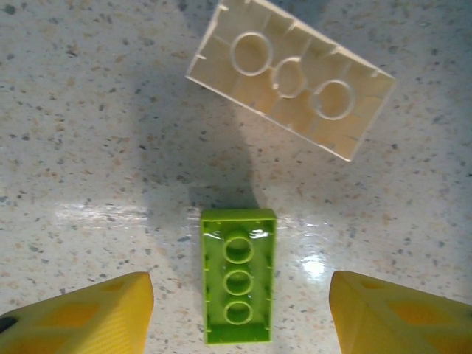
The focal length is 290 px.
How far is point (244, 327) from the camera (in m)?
0.13
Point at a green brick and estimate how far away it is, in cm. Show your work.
Position in the image: (237, 296)
Endpoints: (203, 276), (273, 276)
Size in pixels = 273 - 203 = 70 px
Physical size ≈ 3.1 cm
Depth = focal length × physical size / size in pixels = 290 × 3.1 / 70 = 12.8 cm
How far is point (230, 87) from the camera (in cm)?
9.5
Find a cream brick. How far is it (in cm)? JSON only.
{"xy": [291, 88], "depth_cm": 9.8}
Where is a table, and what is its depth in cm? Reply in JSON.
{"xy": [89, 110], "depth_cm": 11.5}
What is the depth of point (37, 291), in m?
0.14
